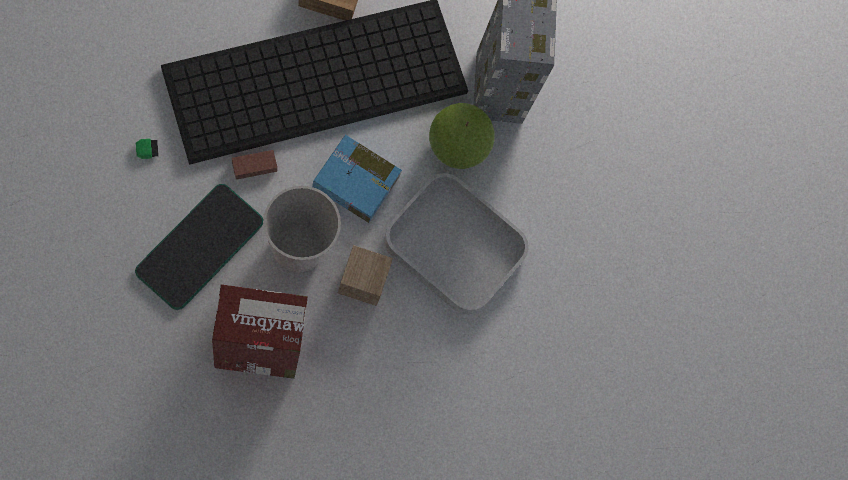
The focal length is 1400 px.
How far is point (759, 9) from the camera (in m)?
1.856
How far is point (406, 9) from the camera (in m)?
1.776
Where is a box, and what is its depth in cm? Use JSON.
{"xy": [357, 178], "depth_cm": 169.3}
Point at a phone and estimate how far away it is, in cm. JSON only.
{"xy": [199, 246], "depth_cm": 166.4}
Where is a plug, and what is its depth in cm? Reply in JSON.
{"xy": [146, 148], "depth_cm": 168.6}
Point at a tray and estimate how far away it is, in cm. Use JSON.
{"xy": [456, 243], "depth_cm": 171.1}
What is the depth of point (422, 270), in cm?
169.6
